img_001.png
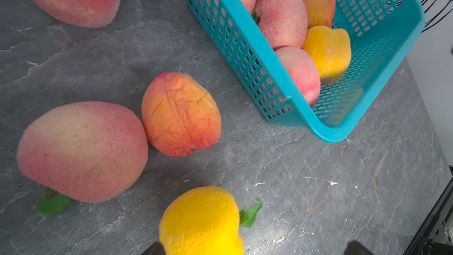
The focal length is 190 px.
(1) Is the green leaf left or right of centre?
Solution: left
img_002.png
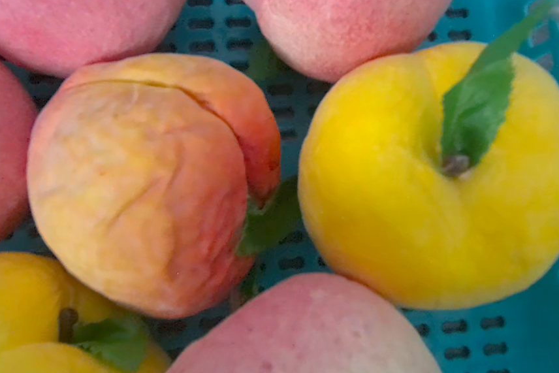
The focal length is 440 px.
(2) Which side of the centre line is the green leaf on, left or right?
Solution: left
